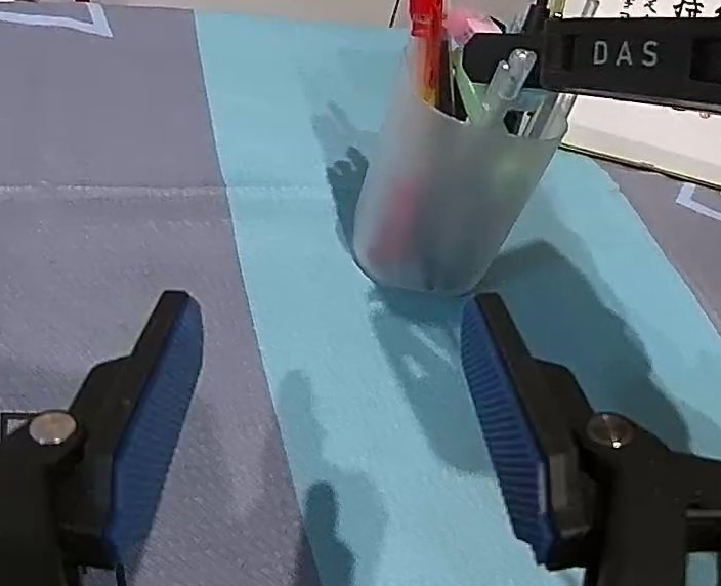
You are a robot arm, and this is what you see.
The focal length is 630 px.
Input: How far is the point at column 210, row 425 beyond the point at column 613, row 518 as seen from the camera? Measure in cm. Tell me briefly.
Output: Estimated 15 centimetres.
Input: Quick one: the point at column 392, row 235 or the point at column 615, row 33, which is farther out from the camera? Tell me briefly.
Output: The point at column 392, row 235 is more distant.
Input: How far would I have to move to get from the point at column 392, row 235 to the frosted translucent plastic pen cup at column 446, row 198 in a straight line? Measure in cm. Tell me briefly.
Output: It comes to 3 centimetres.
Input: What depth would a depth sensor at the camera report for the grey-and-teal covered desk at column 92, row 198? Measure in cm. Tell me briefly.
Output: Close to 27 centimetres.
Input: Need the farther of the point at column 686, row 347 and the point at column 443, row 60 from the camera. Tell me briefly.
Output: the point at column 686, row 347
